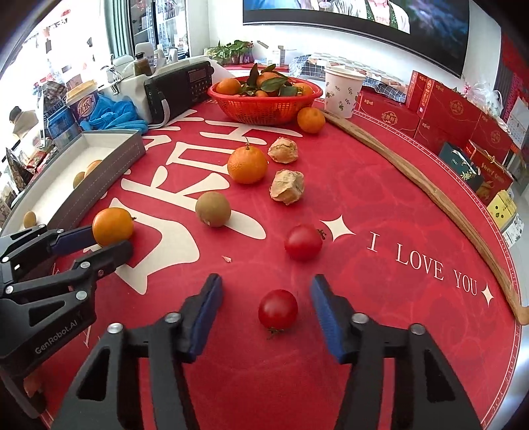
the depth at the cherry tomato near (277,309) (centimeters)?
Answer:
10.1 centimeters
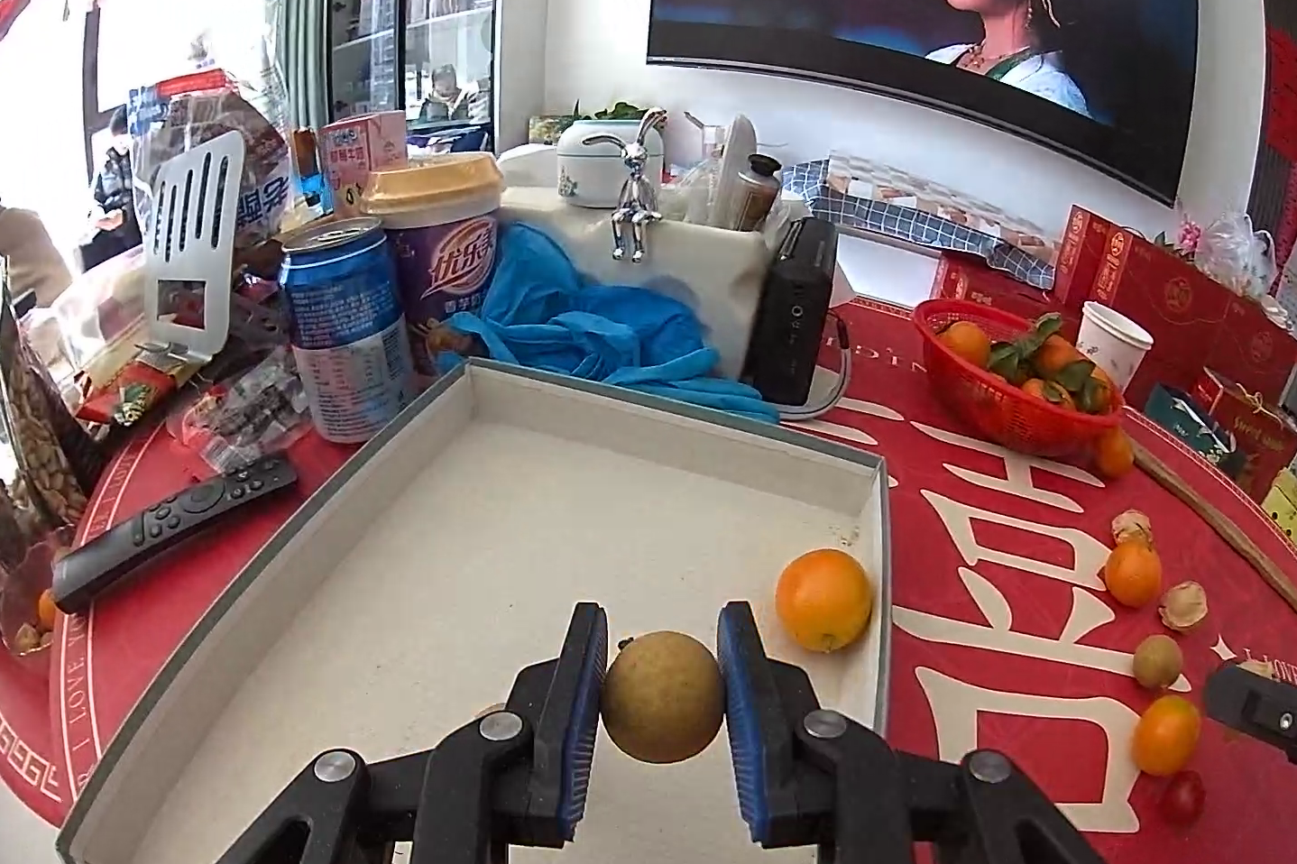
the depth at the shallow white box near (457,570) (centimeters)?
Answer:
20.5 centimeters
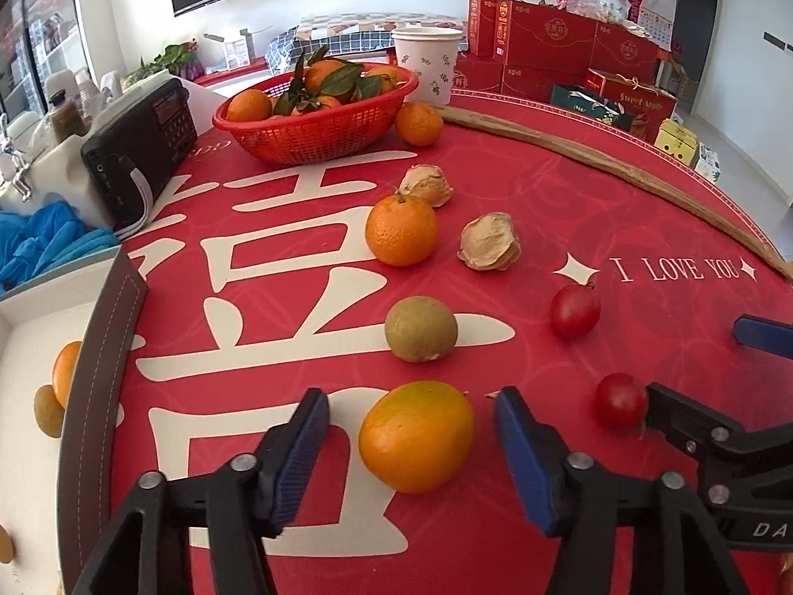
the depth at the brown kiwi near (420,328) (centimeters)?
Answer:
12.1 centimeters
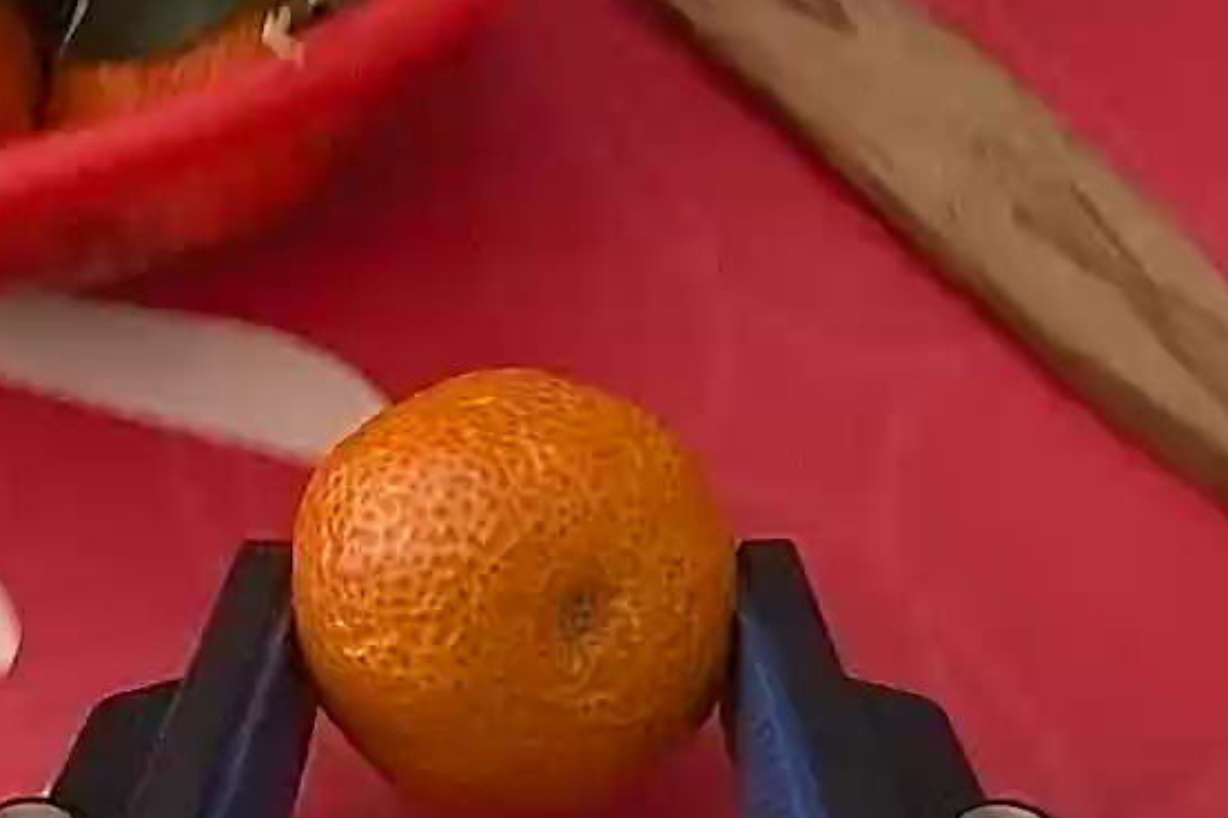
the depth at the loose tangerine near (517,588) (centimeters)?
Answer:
9.7 centimeters
